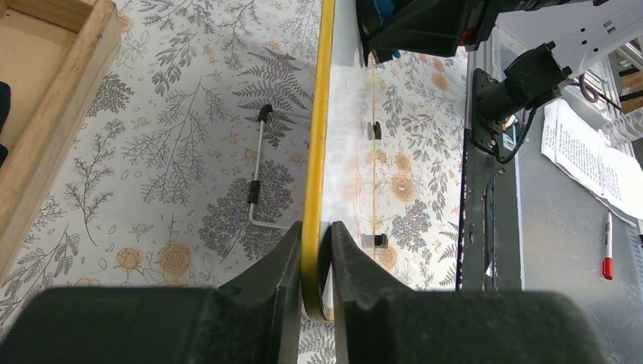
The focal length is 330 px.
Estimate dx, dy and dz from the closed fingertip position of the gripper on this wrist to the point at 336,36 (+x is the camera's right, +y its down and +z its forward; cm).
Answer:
(0.9, -9.3, 1.2)

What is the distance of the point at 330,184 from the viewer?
5.49 inches

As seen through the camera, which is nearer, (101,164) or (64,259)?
(64,259)

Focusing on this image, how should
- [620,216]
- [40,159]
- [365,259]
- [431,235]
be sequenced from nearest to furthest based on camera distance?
[365,259], [40,159], [431,235], [620,216]

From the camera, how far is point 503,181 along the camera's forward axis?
57.1 centimetres

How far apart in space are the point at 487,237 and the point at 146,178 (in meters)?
0.477

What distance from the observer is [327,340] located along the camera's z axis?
1.128 feet

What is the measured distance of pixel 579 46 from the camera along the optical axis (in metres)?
0.464

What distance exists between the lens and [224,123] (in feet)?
1.261

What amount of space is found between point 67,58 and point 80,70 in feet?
0.049

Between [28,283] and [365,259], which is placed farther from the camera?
[28,283]

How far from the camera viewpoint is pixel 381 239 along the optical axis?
16.09 inches

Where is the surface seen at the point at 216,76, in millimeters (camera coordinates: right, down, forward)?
(-132, -135, 404)

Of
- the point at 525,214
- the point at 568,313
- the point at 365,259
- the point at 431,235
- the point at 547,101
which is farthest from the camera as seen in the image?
the point at 525,214

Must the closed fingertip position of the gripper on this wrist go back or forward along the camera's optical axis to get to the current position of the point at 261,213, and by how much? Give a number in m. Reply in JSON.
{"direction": "forward", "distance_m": 0.215}

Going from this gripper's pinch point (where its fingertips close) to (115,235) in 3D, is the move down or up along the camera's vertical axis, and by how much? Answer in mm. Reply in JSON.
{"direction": "down", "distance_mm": 27}

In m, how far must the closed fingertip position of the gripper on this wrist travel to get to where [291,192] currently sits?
0.244

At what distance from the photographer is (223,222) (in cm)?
34.3

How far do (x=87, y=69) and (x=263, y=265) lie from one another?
312mm

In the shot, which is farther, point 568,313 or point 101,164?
point 101,164

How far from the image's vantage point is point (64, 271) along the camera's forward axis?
272 millimetres

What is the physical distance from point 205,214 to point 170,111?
0.125m

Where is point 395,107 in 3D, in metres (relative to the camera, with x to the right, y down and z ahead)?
(0.117, -0.125, 0.524)

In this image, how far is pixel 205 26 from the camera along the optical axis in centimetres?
42.4

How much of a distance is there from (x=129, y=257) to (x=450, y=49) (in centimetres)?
34.8

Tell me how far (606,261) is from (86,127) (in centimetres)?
85.6

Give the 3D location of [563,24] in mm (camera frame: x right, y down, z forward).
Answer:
(563, -374, 754)
